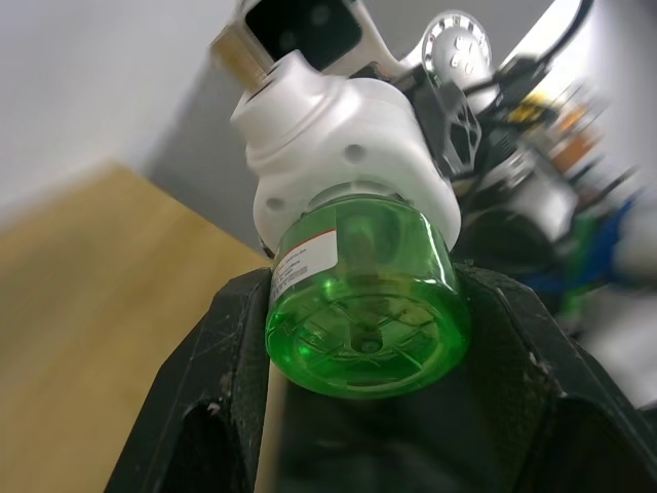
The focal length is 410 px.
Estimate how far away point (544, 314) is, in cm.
7.0
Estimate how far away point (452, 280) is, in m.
0.081
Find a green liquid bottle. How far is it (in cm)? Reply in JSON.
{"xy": [368, 318], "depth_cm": 8.1}
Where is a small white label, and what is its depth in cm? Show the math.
Pixel: (315, 256)
Opposite edges: (271, 283), (336, 243)
Size in the image = √((336 - 271)² + (283 - 243)²) = 76 px
Physical size ≈ 1.7 cm
Depth = focal length · physical size / size in the image = 410 · 1.7 / 76 = 9.2 cm
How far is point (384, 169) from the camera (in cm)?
10.1
